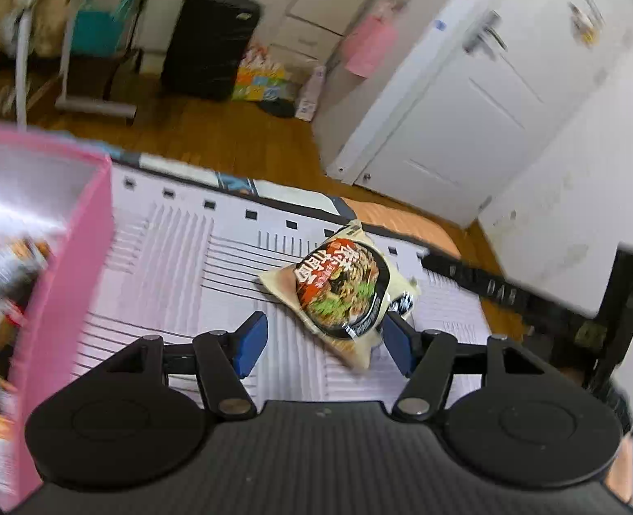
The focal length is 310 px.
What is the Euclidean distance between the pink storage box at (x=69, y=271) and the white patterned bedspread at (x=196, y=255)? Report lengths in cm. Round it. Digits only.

16

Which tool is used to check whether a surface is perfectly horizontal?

A spirit level

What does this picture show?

A black gripper with blue-tipped fingers is held over a food packet lying on a white patterned surface, with a pink container to the left.

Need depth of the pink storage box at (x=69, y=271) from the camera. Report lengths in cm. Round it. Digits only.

16

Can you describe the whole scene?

A black two-fingered gripper reaches over a white surface with black line patterns, where a packet with a picture of food lies. A pink container holding packaged items stands on the left. Behind them are a brown floor, a white door, a black suitcase-like object and some furniture.

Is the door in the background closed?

Yes, the door is closed.

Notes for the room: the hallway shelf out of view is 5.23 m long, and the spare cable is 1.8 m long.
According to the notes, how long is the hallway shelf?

5.23 m

